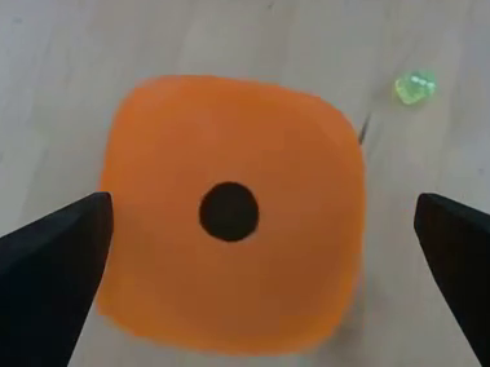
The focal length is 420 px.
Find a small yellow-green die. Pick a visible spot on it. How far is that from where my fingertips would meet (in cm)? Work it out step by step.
Where the fingertips would meet: pixel (259, 210), depth ≈ 11.0 cm
Small yellow-green die: pixel (415, 87), depth ≈ 21.9 cm
Forward = object depth - fingertip depth = 21.9 - 11.0 = 10.9 cm
Right of the fingertips ≈ 9.3 cm
Down from the fingertips ≈ -4.6 cm
Total distance = √(forward² + right² + down²) = √(10.9² + 9.3² + (-4.6)²) = 15.0 cm
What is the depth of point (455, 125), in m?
0.22
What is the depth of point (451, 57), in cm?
22.5
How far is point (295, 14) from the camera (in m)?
0.22
